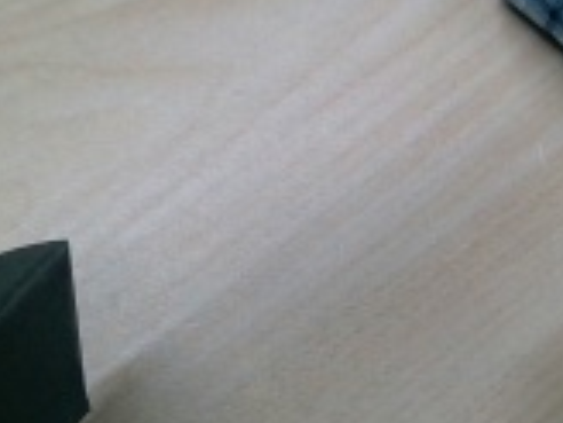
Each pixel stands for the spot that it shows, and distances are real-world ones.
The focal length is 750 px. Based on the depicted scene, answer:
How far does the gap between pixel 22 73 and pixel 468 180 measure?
0.08 m

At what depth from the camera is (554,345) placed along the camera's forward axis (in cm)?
10.8

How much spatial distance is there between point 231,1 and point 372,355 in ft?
0.24

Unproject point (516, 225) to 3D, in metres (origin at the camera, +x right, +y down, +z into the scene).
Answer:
(0.038, 0.002, 0.118)

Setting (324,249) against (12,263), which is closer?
(12,263)

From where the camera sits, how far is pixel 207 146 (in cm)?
12.6

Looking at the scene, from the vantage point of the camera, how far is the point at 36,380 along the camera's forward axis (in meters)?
0.08

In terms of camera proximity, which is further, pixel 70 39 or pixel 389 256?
pixel 70 39

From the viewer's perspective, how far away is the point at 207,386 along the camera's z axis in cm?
10.7

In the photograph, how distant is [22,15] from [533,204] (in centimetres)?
9.7

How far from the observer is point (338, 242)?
0.12 metres

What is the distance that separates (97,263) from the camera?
11.6cm

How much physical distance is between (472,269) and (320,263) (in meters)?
0.02

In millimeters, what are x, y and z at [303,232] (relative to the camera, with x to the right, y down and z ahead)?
(4, 3, 118)

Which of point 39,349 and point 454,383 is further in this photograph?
point 454,383

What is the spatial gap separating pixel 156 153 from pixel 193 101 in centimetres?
1.2

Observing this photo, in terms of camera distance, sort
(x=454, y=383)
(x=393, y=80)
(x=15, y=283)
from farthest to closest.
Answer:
(x=393, y=80) → (x=454, y=383) → (x=15, y=283)

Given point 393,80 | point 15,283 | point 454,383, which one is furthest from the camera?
point 393,80

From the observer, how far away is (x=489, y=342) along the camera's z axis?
0.11 metres

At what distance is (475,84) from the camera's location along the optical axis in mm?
132

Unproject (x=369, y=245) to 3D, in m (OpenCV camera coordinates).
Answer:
(0.014, 0.005, 0.117)

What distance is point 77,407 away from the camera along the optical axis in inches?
3.51
